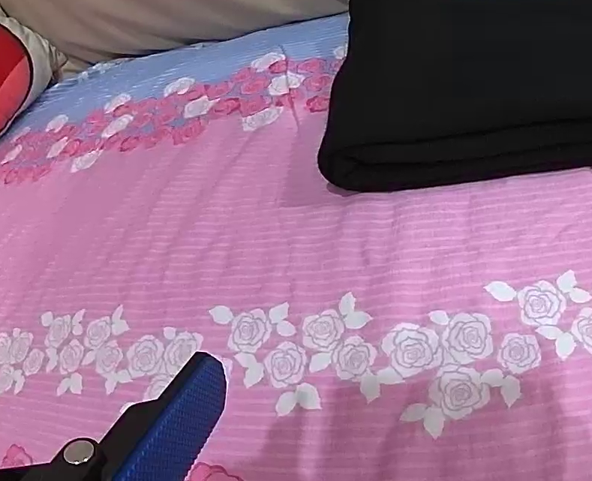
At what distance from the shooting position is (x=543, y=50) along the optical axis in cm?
24.8

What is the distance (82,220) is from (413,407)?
0.988 ft

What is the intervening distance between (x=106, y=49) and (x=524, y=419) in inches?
25.55

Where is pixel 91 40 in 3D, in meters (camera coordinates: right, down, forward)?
(-0.301, -0.264, 0.558)

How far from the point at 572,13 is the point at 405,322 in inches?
10.55

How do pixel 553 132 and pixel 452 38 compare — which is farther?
pixel 452 38

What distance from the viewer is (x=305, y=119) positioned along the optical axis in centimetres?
35.7

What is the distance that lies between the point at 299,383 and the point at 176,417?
0.116 m

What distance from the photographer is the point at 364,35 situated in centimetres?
31.6

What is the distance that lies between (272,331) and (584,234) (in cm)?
16.9

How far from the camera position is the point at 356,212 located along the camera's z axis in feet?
0.877

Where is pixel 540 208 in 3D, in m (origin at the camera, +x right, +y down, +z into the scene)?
(0.133, -0.017, 0.226)

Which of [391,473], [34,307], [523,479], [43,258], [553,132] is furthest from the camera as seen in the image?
[43,258]

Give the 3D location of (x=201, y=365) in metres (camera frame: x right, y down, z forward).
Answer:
(-0.024, 0.030, 0.110)

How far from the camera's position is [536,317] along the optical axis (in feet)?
0.612

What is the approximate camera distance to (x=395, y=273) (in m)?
0.229

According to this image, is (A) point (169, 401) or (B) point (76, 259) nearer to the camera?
(A) point (169, 401)

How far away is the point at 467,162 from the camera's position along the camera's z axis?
249 mm

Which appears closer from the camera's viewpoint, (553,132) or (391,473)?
(391,473)

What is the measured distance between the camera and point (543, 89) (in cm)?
22.4

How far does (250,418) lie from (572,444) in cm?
13.8

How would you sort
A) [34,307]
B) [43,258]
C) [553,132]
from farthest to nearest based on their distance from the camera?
[43,258] → [34,307] → [553,132]

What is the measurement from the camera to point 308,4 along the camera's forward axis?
47.9 cm
